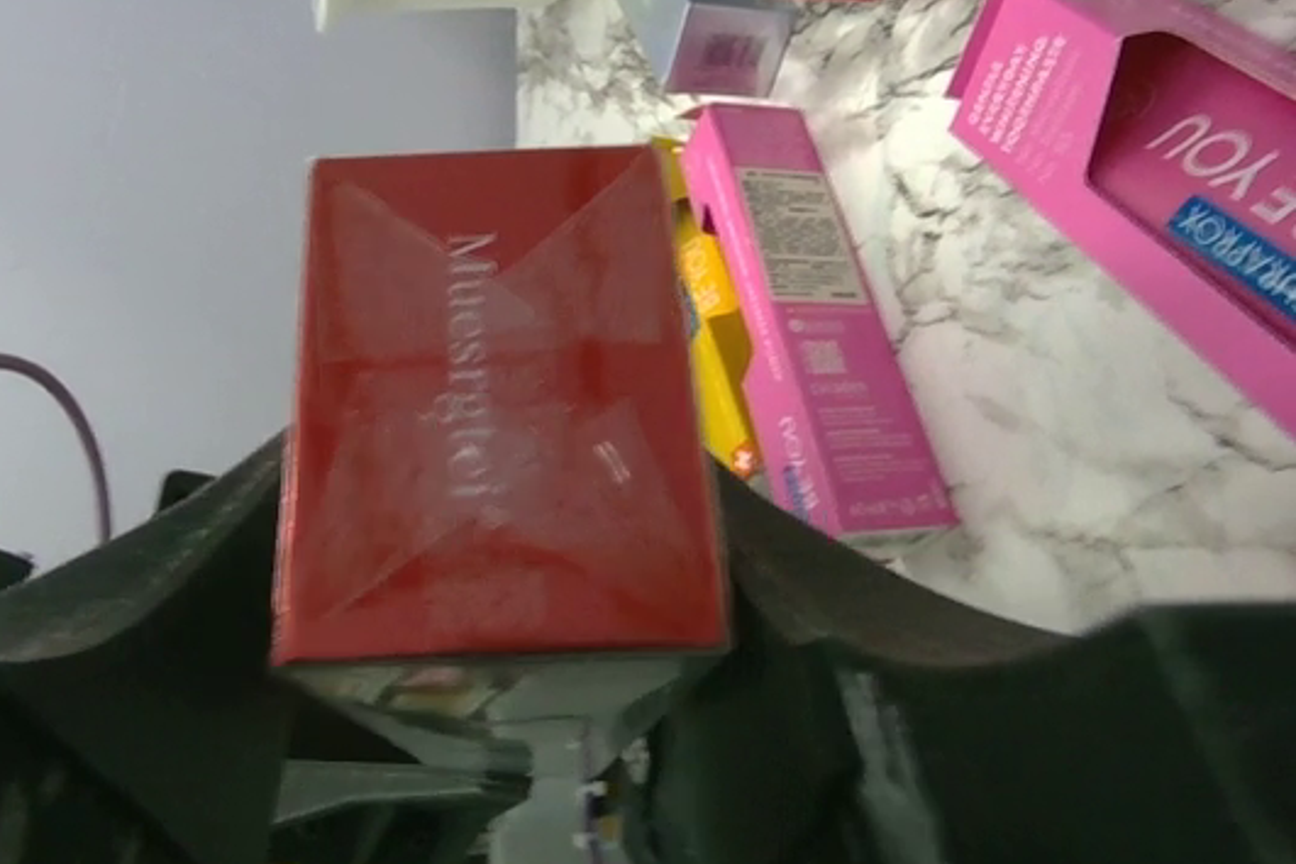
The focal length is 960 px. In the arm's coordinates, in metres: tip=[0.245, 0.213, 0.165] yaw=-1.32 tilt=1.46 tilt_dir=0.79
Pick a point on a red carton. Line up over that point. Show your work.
Red carton: at (501, 521)
Spot straight below the gripper: (1261, 440)
Error right in the picture ≈ 0.063 m (measured in the arm's xy plane; from this camera angle, the point appears left of the landing spot)
Error up in the picture ≈ -0.008 m
Picture right, in the arm's axes = (cos(yaw), sin(yaw)) = (cos(-1.32), sin(-1.32)) = (0.248, -0.969)
Picture up, in the arm's axes = (-sin(yaw), cos(yaw)) = (0.969, 0.248)
Move = error right × picture right + error up × picture up = 0.063 × (0.248, -0.969) + (-0.008) × (0.969, 0.248) = (0.008, -0.063) m
Target = tip + move = (0.245, 0.213) + (0.008, -0.063) = (0.253, 0.150) m
Distance to move = √(0.008² + (-0.063)²) = 0.064 m
Lined up before the move (within 0.02 m)? 0.064 ≥ 0.02, so no
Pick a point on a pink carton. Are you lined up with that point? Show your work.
Pink carton: at (838, 425)
Spot straight below the gripper: (1261, 440)
Error right in the picture ≈ -0.102 m
Error up in the picture ≈ 0.008 m
Picture right, in the arm's axes = (cos(yaw), sin(yaw)) = (cos(-1.32), sin(-1.32)) = (0.248, -0.969)
Picture up, in the arm's axes = (-sin(yaw), cos(yaw)) = (0.969, 0.248)
Move = error right × picture right + error up × picture up = -0.102 × (0.248, -0.969) + 0.008 × (0.969, 0.248) = (-0.018, 0.101) m
Target = tip + move = (0.245, 0.213) + (-0.018, 0.101) = (0.227, 0.314) m
Distance to move = √((-0.018)² + 0.101²) = 0.103 m
Lined up (within 0.02 m)? 0.103 ≥ 0.02, so no
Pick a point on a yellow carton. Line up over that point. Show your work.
Yellow carton: at (718, 338)
Spot straight below the gripper: (1261, 440)
Error right in the picture ≈ -0.172 m
Error up in the picture ≈ 0.043 m
Picture right, in the arm's axes = (cos(yaw), sin(yaw)) = (cos(-1.32), sin(-1.32)) = (0.248, -0.969)
Picture up, in the arm's axes = (-sin(yaw), cos(yaw)) = (0.969, 0.248)
Move = error right × picture right + error up × picture up = -0.172 × (0.248, -0.969) + 0.043 × (0.969, 0.248) = (-0.001, 0.177) m
Target = tip + move = (0.245, 0.213) + (-0.001, 0.177) = (0.244, 0.390) m
Distance to move = √((-0.001)² + 0.177²) = 0.177 m
Lined up before the move (within 0.02 m)? 0.177 ≥ 0.02, so no
